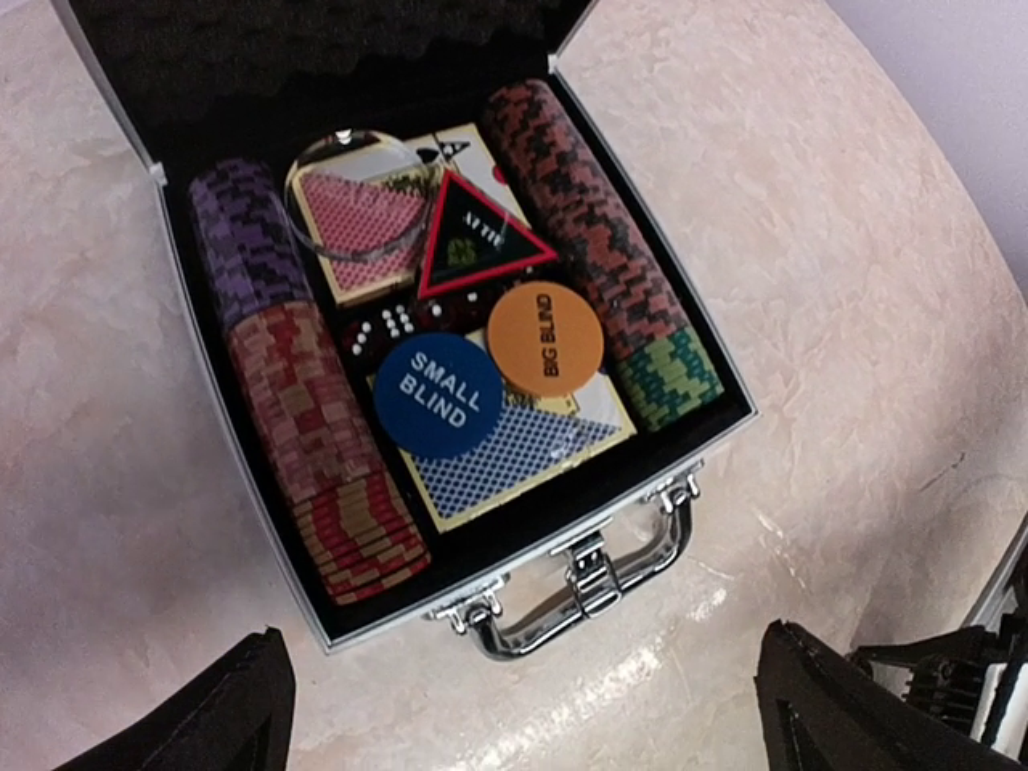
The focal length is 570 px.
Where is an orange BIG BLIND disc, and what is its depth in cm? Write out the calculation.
Location: (543, 336)
Edge pixels: (512, 289), (578, 388)
Apparent size = sqrt((578 - 512)^2 + (388 - 289)^2) = 119 px
Physical size: about 4.8 cm
Depth = focal length * physical size / apparent size = 570 * 4.8 / 119 = 23.0 cm
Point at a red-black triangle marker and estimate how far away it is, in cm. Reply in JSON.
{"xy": [479, 241], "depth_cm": 22.3}
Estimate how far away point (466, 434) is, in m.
0.209
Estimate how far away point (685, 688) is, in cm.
23.1
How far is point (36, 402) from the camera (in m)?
0.192
